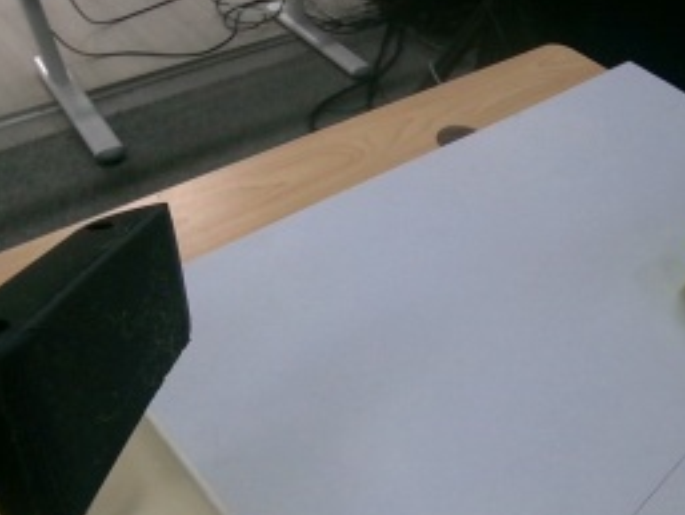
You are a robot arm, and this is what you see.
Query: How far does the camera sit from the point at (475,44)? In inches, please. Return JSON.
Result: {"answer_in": 63.9}
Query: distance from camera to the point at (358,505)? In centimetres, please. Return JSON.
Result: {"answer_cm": 29.3}
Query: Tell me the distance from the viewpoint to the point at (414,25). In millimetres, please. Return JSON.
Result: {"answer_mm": 2066}
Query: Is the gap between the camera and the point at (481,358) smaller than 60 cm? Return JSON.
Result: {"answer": true}
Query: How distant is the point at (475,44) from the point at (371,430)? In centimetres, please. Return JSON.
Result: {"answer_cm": 152.3}
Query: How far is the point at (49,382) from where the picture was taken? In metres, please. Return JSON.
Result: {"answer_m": 0.067}
